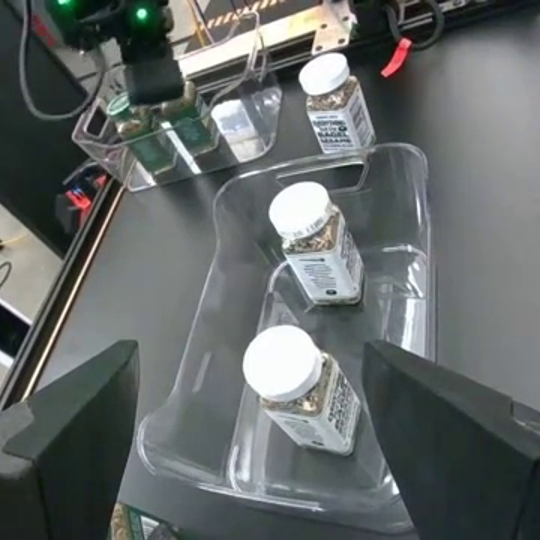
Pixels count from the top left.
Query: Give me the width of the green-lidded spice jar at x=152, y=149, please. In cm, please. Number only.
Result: 4.9
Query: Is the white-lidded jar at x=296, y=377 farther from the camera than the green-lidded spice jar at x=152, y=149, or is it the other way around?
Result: green-lidded spice jar
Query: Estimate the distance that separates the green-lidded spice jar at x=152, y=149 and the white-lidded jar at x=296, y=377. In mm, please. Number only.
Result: 425
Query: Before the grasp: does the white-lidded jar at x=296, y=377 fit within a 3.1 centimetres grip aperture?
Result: no
